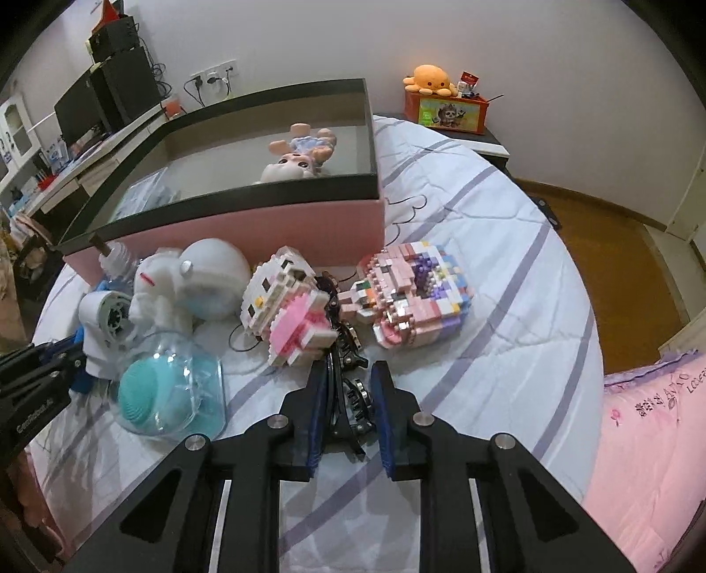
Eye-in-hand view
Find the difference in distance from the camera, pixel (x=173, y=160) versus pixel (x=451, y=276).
by 16.4 cm
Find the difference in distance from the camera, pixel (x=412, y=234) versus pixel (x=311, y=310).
by 5.9 cm
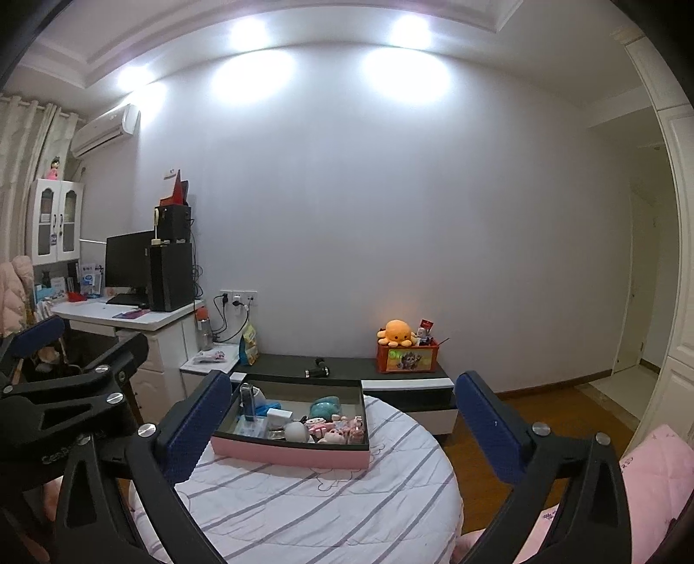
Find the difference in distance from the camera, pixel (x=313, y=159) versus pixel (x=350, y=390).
by 80.0 cm
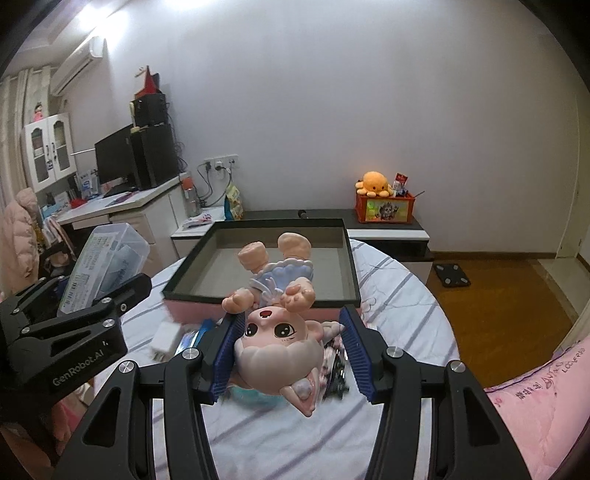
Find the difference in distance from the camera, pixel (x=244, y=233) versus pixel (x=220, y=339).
by 39.8 cm
